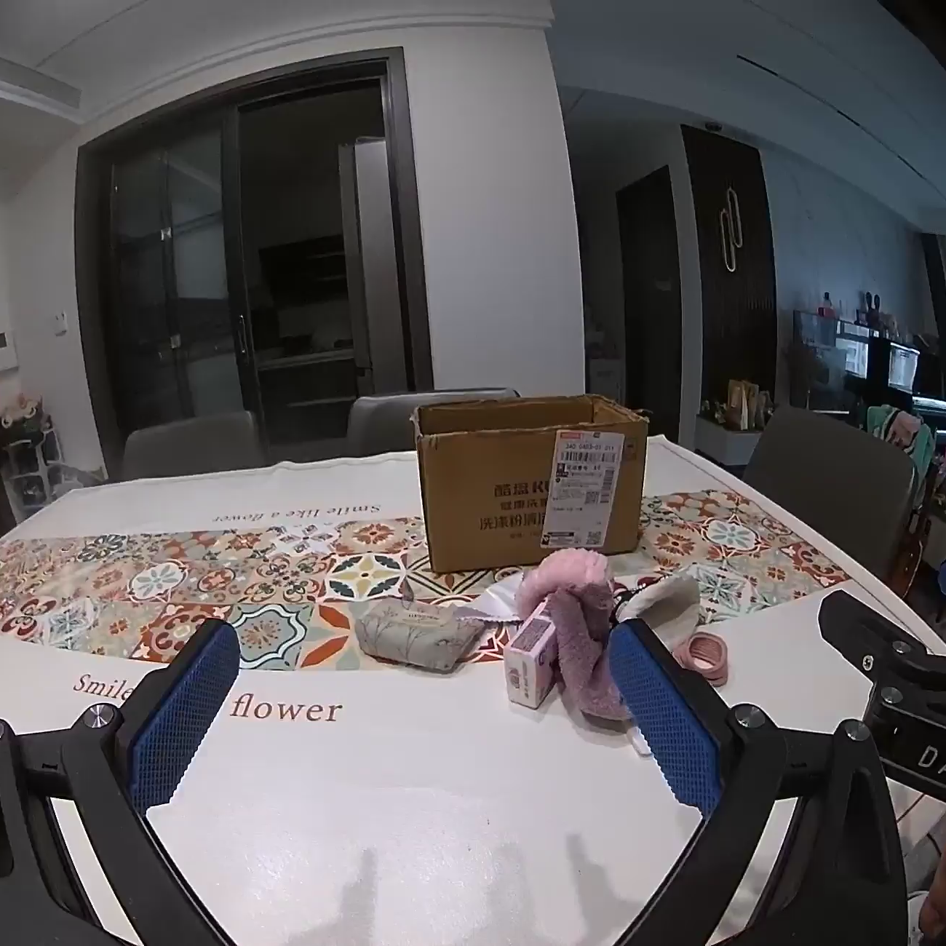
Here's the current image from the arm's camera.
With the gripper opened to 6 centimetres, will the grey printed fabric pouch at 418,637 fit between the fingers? no
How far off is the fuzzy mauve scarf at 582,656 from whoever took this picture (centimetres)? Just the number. 27
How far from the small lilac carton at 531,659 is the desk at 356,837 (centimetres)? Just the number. 16
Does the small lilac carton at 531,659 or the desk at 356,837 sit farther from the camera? small lilac carton
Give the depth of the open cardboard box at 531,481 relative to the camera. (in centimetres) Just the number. 42
